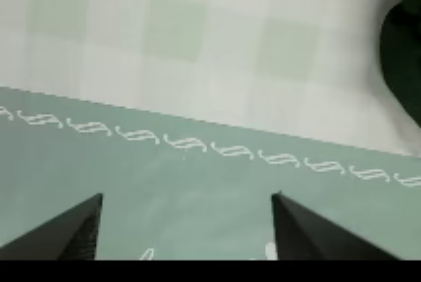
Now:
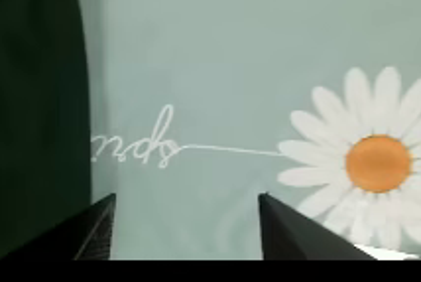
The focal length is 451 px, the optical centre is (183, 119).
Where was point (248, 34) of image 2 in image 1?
[225, 201]
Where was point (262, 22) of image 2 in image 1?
[236, 194]
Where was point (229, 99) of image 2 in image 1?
[204, 249]
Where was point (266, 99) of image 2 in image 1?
[233, 251]
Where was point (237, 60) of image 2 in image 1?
[213, 219]
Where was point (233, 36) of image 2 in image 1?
[212, 202]
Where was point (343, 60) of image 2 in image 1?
hidden
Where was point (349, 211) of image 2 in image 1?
out of view
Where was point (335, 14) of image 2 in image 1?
[290, 193]
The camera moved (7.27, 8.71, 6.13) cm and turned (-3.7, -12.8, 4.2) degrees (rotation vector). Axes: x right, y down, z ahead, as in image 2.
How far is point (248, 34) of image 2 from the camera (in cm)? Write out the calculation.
In image 1: (225, 201)
Lens distortion: small
Corrected for the turn = (225, 201) rotated by (3.7, 12.8, -4.2) degrees = (335, 167)
Parallax in y = 167 - 34 = 133 px
Pixels from centre = 167 - 119 = 48 px
Depth = (focal length * move down - pixels from centre * move ahead) / parallax = (451 * 8.71 - 48 * 6.13) / 133 = (3928.21 - 294.24) / 133 = 3633.97 / 133 = 27.3 cm
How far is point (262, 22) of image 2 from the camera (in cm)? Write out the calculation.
In image 1: (236, 194)
Lens distortion: small
Corrected for the turn = (236, 194) rotated by (3.7, 12.8, -4.2) degrees = (346, 159)
Parallax in y = 159 - 22 = 137 px
Pixels from centre = 159 - 119 = 40 px
Depth = (focal length * move down - pixels from centre * move ahead) / parallax = (451 * 8.71 - 40 * 6.13) / 137 = (3928.21 - 245.2) / 137 = 3683.01 / 137 = 26.9 cm
